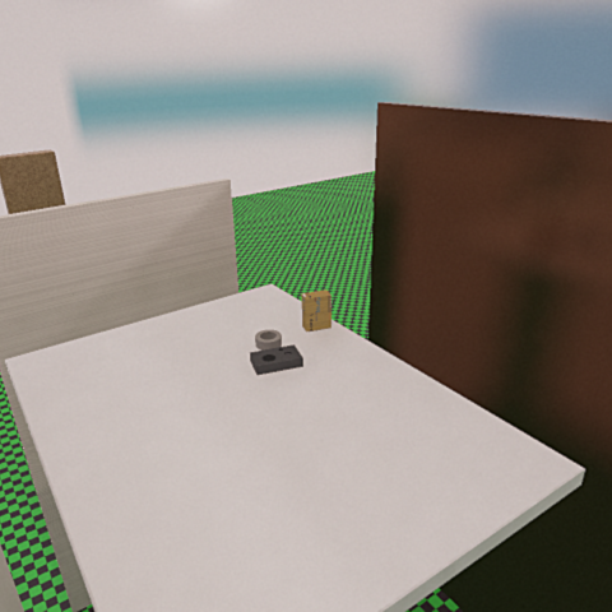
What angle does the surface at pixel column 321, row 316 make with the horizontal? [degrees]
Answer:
90
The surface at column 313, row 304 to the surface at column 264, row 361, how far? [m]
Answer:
0.172
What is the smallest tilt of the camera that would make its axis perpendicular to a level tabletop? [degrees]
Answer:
64
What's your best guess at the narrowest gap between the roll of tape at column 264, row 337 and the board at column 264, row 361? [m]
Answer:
0.023
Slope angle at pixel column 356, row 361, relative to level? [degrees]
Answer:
0
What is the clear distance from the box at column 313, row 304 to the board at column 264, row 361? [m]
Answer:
0.083
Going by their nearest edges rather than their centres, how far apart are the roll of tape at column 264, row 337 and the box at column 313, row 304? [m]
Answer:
0.060
